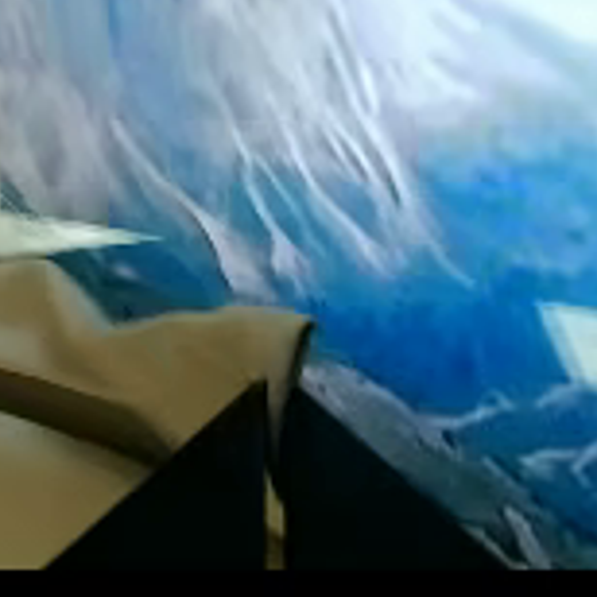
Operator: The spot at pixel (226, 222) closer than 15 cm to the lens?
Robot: Nope.
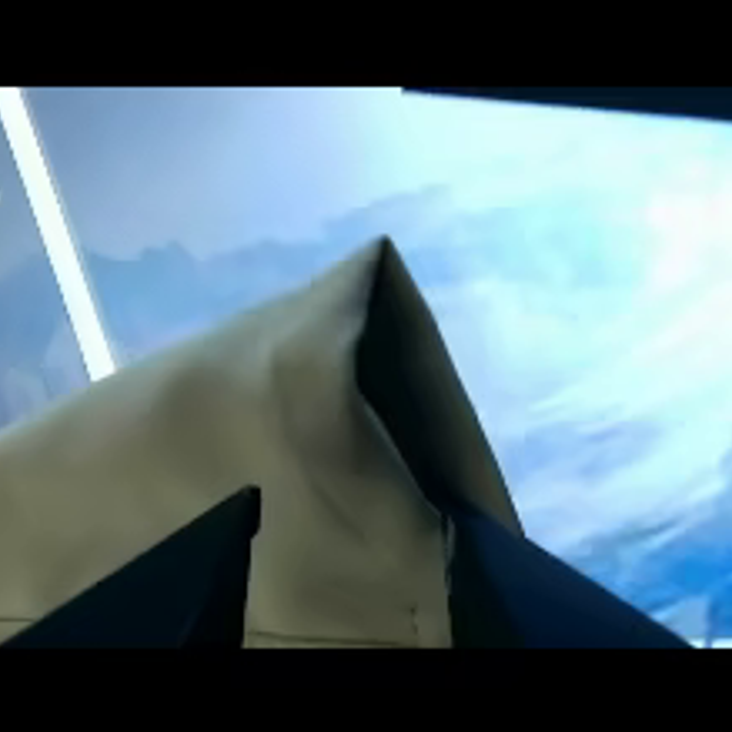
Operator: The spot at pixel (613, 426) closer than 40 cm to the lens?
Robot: Yep.
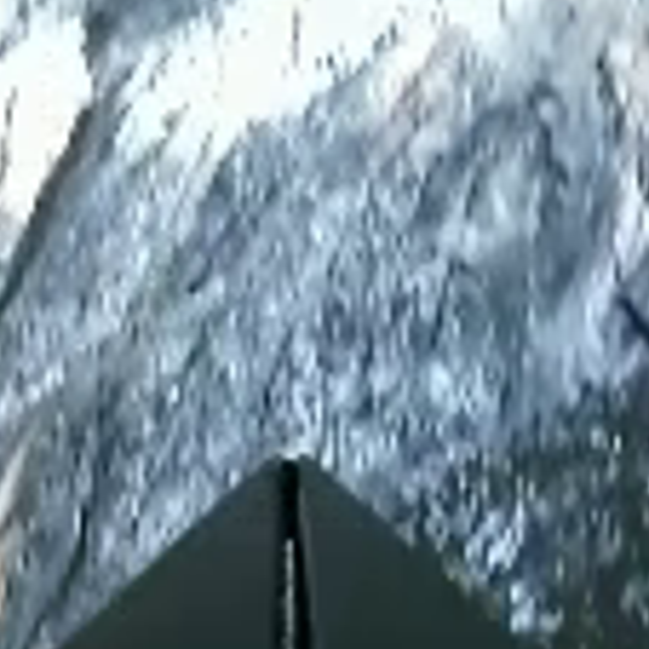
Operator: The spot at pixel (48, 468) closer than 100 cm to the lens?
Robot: Yep.
